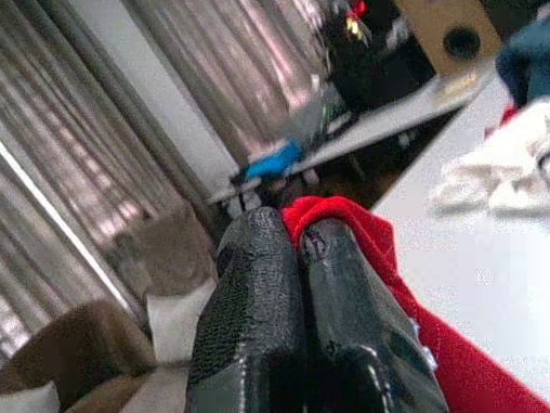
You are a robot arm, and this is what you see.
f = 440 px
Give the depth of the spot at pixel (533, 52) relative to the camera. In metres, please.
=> I'd estimate 0.607 metres.
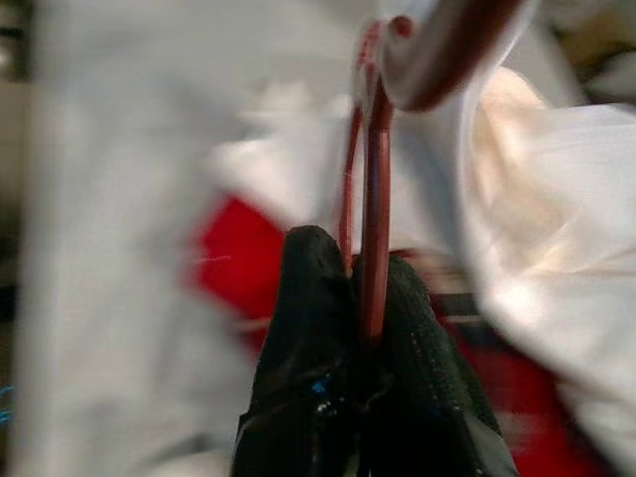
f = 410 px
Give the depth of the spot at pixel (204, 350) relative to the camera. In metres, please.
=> I'd estimate 0.203 metres.
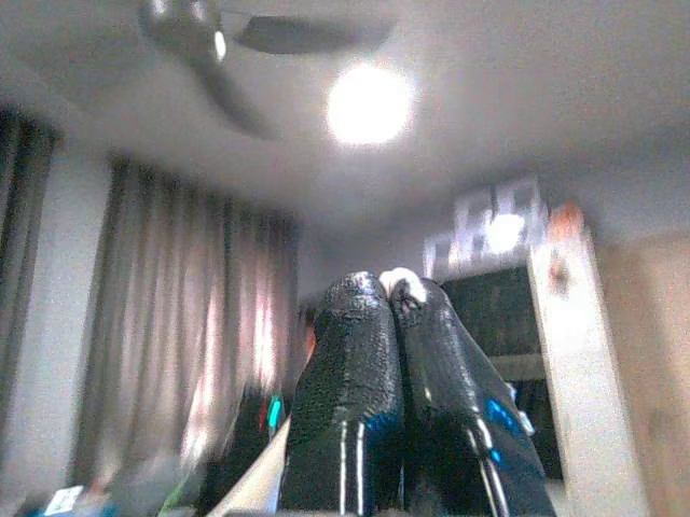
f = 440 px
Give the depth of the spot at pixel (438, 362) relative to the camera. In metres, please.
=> I'd estimate 0.066 metres.
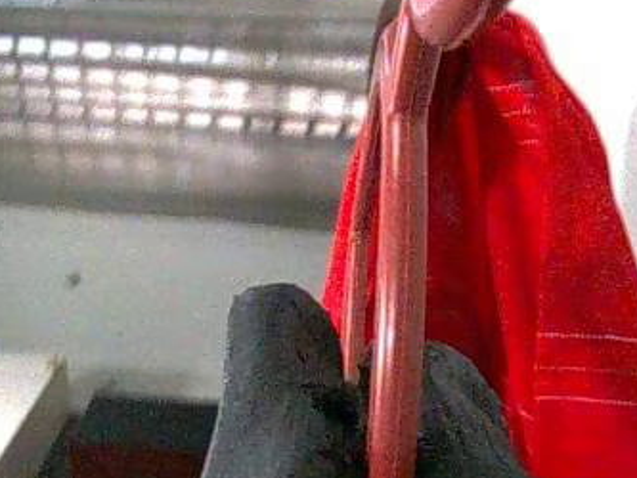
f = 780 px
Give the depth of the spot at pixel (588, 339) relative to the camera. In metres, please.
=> I'd estimate 0.185 metres.
